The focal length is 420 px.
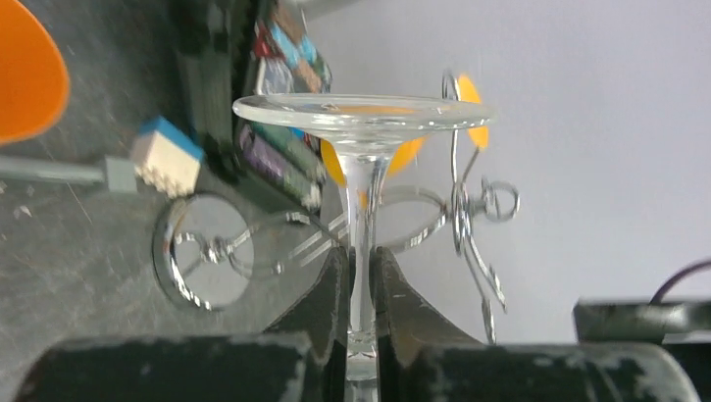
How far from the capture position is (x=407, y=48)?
0.855 m

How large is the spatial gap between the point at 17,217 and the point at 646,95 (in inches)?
34.04

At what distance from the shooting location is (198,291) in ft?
1.574

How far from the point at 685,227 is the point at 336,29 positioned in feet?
2.492

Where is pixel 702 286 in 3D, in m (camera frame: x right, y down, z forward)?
(0.584, 0.144, 0.680)

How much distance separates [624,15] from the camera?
703mm

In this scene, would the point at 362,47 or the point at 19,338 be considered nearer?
the point at 19,338

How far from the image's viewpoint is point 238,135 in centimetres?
53.6

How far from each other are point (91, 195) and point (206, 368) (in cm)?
44.6

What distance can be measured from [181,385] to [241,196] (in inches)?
23.23

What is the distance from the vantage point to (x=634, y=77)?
703 millimetres

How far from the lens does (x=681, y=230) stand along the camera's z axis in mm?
686

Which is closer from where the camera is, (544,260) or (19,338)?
(19,338)

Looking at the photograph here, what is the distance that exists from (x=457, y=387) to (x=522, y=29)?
86.0 cm

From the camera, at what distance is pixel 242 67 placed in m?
0.573

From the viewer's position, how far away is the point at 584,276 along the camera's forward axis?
750 millimetres

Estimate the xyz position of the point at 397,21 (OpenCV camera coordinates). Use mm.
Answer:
(86, -366, 859)

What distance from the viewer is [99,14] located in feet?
1.487

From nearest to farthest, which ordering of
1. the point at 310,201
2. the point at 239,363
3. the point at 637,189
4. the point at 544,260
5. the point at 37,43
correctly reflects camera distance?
1. the point at 239,363
2. the point at 37,43
3. the point at 310,201
4. the point at 637,189
5. the point at 544,260

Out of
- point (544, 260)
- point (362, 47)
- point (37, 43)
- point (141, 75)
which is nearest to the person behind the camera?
point (37, 43)

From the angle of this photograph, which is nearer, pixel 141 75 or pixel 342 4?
pixel 141 75

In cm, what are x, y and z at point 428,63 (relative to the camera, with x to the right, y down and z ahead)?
(14.5, -27.5, 84.1)

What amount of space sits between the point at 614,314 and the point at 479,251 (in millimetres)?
596
